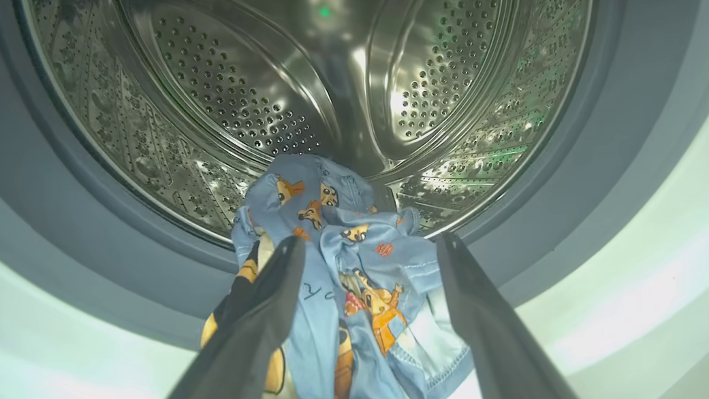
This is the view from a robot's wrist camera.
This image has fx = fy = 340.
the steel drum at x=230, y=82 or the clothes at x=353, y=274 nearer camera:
the clothes
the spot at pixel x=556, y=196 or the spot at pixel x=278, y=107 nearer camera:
the spot at pixel x=556, y=196
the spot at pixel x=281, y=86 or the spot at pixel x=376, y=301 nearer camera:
the spot at pixel x=376, y=301
